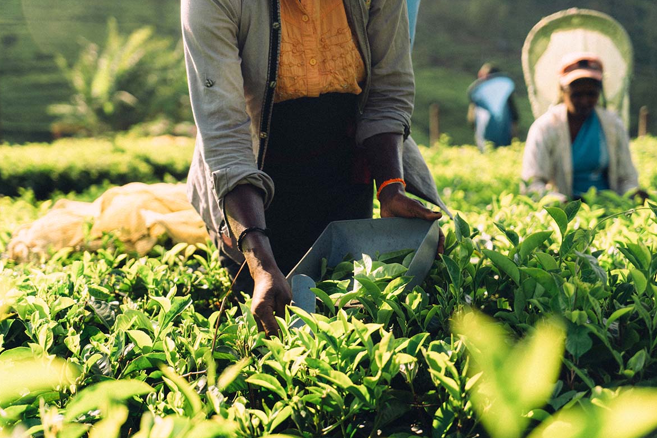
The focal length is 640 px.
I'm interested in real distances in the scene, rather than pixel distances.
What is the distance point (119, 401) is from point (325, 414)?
40 cm

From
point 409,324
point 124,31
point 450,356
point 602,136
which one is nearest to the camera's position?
point 450,356

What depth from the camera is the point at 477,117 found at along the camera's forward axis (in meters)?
11.8

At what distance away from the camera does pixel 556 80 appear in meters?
6.02

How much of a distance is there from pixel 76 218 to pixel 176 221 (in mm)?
528

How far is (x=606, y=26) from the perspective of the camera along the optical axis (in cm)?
620

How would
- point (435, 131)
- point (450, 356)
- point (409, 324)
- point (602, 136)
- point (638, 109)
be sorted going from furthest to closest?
point (638, 109) > point (435, 131) > point (602, 136) > point (409, 324) > point (450, 356)

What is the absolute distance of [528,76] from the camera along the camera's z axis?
6.17 m

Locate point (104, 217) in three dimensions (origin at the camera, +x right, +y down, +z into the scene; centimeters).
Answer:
(-114, -1, 328)

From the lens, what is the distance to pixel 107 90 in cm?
1772

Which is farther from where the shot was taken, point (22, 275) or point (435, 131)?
point (435, 131)

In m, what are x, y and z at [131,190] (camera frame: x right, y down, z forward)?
(-1.11, -0.16, 3.63)

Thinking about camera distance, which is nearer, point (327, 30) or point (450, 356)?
point (450, 356)

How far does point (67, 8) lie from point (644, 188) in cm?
2784

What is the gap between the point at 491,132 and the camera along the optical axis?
37.2ft

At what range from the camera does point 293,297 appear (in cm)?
149

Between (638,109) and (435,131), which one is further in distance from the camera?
(638,109)

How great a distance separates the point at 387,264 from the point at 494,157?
18.1 feet

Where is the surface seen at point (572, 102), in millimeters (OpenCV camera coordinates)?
(1646, -786, 4333)

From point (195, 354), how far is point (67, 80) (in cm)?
2657

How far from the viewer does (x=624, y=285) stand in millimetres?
1442

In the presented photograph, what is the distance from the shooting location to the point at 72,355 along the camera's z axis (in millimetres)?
1563

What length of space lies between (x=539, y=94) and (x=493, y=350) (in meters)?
5.88
